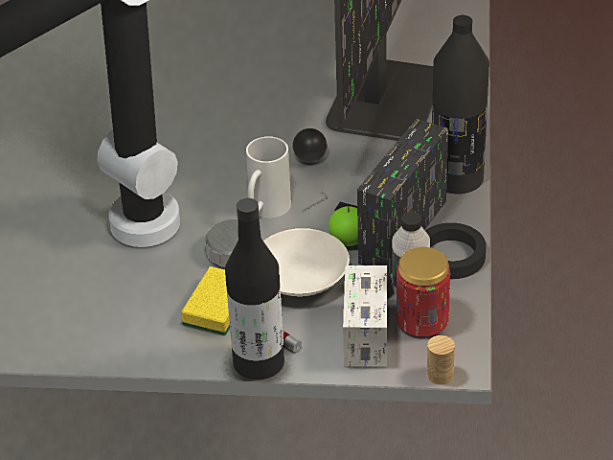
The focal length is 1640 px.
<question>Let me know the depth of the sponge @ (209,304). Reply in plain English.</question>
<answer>I'd estimate 2.47 m.</answer>
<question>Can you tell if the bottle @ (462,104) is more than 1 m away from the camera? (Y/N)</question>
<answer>Y.</answer>
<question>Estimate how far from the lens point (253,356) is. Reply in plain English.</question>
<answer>Maybe 2.36 m.</answer>
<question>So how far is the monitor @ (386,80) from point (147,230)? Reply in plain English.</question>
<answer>About 0.56 m apart.</answer>
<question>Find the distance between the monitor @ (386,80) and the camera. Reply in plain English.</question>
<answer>Roughly 2.90 m from the viewpoint.</answer>
